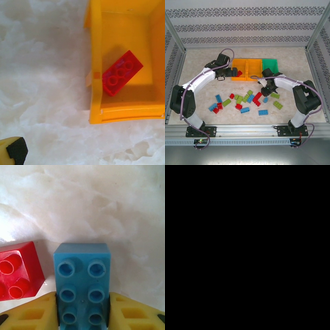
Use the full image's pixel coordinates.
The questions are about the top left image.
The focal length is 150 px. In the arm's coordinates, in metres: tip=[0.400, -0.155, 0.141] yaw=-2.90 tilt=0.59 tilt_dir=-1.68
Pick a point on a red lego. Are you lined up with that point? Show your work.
Red lego: at (122, 73)
Going straight down, the gripper lands at: (78, 122)
Gap right in the picture: about 0.059 m
Gap up in the picture: about 0.071 m
Picture right, in the arm's axes = (cos(yaw), sin(yaw)) = (cos(-2.90), sin(-2.90)) = (-0.971, -0.239)
Picture up, in the arm's axes = (-sin(yaw), cos(yaw)) = (0.239, -0.971)
Move = gap right * picture right + gap up * picture up = 0.059 * (-0.971, -0.239) + 0.071 * (0.239, -0.971) = (-0.040, -0.083) m
New position = tip + move = (0.400, -0.155) + (-0.040, -0.083) = (0.360, -0.238) m
Length of the move = sqrt((-0.040)^2 + (-0.083)^2) = 0.092 m
Lined up (within 0.02 m)? 0.092 >= 0.02, so no
